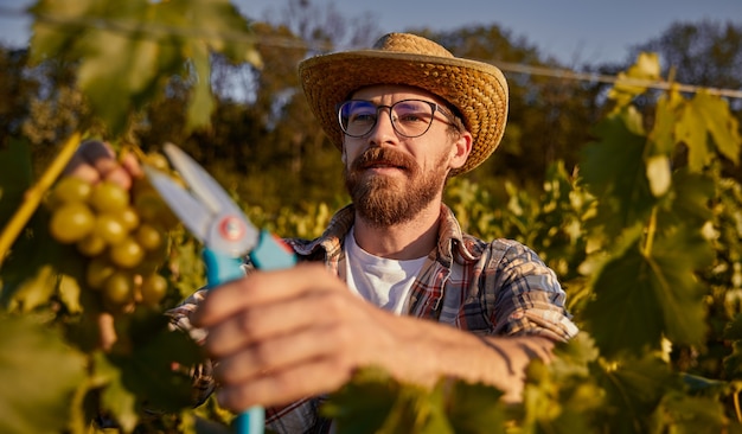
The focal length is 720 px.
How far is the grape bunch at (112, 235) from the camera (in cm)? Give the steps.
Endpoints: (112, 182), (112, 309)
Physical size ~ 6.5 cm
Size in pixels = 309 - 182 = 127 px
Distance from the camera = focal length * physical size / size in pixels = 720 * 6.5 / 127 = 36.9 cm
